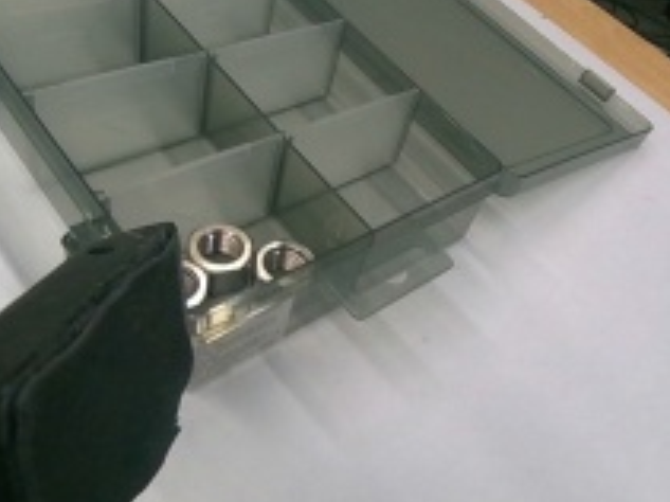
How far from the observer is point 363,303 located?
0.21 m

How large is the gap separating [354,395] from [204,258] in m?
0.07

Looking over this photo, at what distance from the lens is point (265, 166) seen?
0.786ft

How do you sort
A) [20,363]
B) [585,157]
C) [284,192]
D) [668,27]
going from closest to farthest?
1. [20,363]
2. [284,192]
3. [585,157]
4. [668,27]

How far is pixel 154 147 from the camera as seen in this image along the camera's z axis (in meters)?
0.27

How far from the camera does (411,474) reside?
21.3 centimetres

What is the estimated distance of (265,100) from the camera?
0.29 meters

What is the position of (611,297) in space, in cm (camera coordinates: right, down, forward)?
(11.5, 1.9, 27.5)

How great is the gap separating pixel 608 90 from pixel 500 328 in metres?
0.17

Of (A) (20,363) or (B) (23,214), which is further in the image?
(B) (23,214)

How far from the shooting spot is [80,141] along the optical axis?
0.820ft

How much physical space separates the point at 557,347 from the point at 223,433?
0.12 m

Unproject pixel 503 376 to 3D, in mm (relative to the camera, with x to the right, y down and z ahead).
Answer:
(60, 44, 241)

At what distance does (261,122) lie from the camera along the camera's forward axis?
0.24 metres

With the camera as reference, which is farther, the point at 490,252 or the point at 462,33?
the point at 462,33

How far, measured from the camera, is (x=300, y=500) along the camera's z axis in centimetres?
20.3

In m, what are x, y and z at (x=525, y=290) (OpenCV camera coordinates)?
(0.076, 0.016, 0.268)

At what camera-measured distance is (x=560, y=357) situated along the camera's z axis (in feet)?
0.82

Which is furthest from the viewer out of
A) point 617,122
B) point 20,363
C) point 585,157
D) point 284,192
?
point 617,122

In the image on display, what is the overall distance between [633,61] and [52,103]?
13.48 inches

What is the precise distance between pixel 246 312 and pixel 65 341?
0.414 feet

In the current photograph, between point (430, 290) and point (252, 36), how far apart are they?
0.485 ft

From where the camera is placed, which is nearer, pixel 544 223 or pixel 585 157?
pixel 544 223
